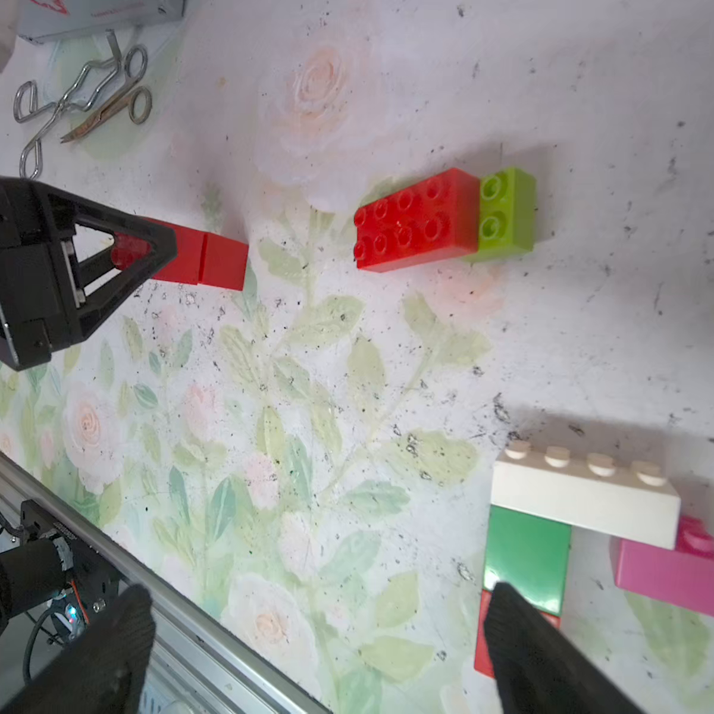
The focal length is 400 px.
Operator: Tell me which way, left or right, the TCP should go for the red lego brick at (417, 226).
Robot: right
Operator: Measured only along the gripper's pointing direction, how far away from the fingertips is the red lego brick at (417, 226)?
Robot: 0.137 metres
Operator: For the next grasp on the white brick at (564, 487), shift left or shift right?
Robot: right
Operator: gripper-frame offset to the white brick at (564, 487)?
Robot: right: 0.100 metres, then down: 0.025 metres, then forward: 0.066 metres
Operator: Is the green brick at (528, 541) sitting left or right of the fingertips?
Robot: right
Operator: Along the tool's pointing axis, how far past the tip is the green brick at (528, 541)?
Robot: 0.063 metres
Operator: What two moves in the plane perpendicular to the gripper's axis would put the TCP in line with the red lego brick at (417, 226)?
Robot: right: 0.046 metres, then up: 0.061 metres
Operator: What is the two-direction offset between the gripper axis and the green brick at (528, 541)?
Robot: right: 0.090 metres, then down: 0.051 metres
